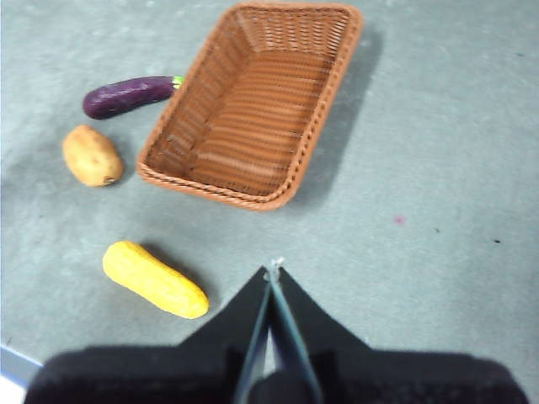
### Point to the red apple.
I don't see the red apple anywhere in the frame.

